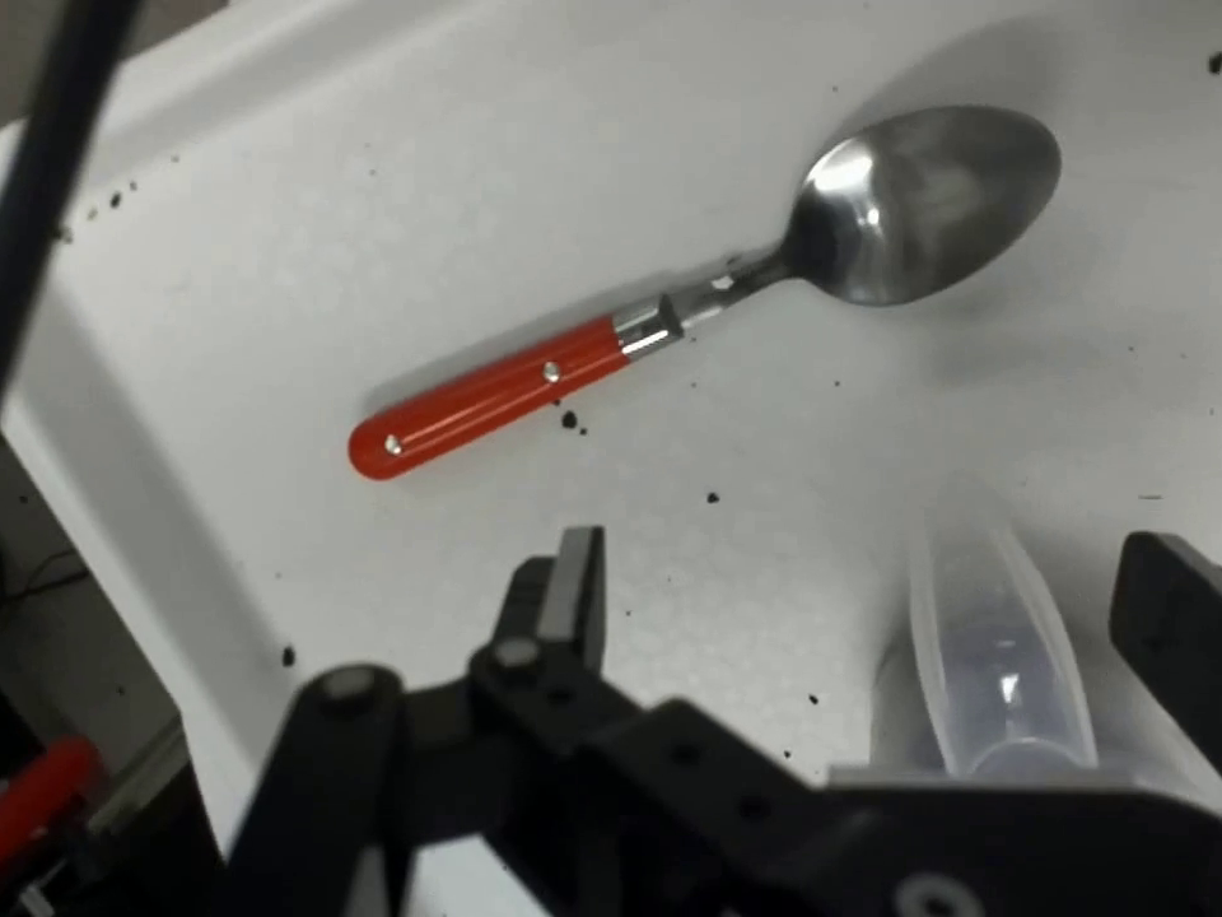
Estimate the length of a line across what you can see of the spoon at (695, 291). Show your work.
Physical span ≈ 19.1 cm
Edge pixels: (355, 428), (1057, 147)
Apparent span = √((1057 − 355)² + (428 − 147)²) = 756 px
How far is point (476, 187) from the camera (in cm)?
24.3
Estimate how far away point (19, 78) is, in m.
1.06
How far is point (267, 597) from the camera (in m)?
0.30
